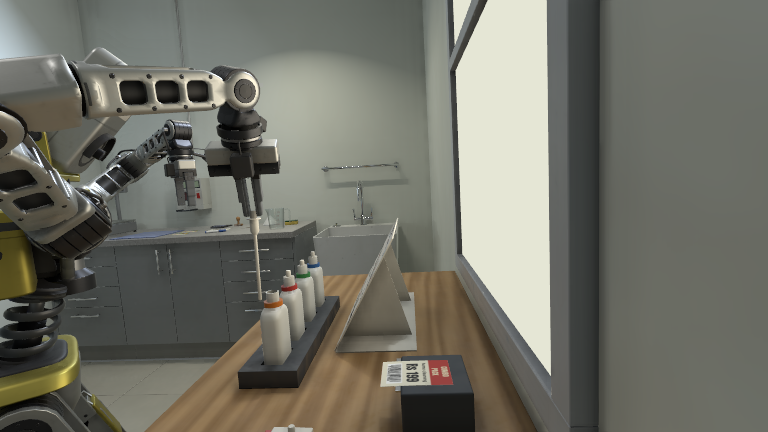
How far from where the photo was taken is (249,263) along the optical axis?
2440 mm

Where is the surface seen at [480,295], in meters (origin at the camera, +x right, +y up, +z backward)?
(0.223, -0.184, -0.834)

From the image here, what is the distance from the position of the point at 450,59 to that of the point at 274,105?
6.922ft

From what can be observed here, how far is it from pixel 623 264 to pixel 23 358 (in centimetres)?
102.6

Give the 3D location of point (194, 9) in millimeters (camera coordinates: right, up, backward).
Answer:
(-1501, 1636, -2854)

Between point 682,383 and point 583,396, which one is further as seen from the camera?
point 583,396

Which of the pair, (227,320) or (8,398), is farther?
(227,320)

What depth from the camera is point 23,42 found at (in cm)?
247.4

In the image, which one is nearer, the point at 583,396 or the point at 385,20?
the point at 583,396

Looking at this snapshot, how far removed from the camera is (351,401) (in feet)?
2.150

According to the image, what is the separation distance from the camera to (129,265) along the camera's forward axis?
2496mm

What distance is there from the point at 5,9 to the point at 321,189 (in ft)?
7.732

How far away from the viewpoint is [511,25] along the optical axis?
55.9 centimetres

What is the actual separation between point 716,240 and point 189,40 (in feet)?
11.457

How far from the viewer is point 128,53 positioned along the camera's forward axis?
2924mm

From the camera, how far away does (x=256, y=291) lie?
8.065 feet

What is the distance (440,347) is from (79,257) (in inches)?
32.05

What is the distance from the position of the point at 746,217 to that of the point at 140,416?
2.598 meters

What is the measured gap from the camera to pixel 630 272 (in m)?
0.307

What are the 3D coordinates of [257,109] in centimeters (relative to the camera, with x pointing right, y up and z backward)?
(-102.0, 85.9, -290.7)

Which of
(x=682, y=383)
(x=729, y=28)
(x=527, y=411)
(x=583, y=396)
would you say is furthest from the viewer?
(x=527, y=411)

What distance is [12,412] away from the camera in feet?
2.021

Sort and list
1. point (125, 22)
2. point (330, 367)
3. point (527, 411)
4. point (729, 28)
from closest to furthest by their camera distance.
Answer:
point (729, 28) → point (527, 411) → point (330, 367) → point (125, 22)
